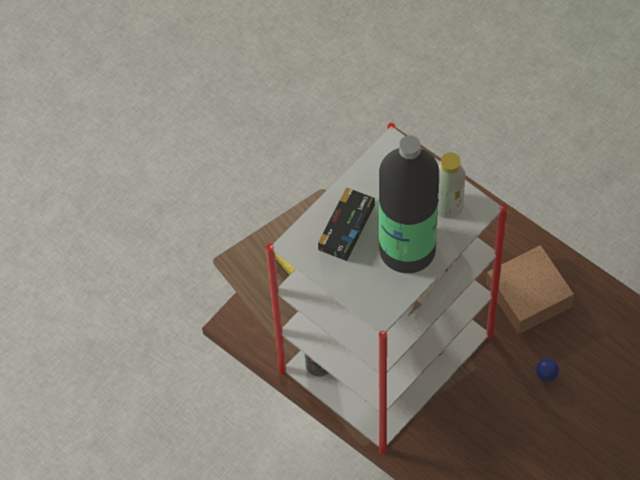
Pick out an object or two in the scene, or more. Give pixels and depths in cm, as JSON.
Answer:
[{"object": "ball", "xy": [547, 370], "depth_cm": 351.1}]

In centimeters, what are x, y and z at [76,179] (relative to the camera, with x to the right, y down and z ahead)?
(-53.3, -13.2, 447.4)

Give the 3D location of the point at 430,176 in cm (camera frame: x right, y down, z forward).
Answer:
(15.8, -9.1, 292.8)

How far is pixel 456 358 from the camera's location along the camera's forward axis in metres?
3.561

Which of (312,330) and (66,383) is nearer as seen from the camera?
(312,330)

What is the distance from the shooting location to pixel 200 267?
4362 millimetres

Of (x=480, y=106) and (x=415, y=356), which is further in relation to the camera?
(x=480, y=106)

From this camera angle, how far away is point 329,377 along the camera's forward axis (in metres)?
3.550

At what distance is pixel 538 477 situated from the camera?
3.459 m

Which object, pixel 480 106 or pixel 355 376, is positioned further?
pixel 480 106

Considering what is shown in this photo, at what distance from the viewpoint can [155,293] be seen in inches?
170.67

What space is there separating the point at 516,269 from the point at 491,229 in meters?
0.125

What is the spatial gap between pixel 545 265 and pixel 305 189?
0.967 m

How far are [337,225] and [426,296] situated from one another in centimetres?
22.0

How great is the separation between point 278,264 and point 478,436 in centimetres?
48.3

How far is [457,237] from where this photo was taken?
3.164 m

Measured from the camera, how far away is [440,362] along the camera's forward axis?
355.8 cm

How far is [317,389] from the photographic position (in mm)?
3540
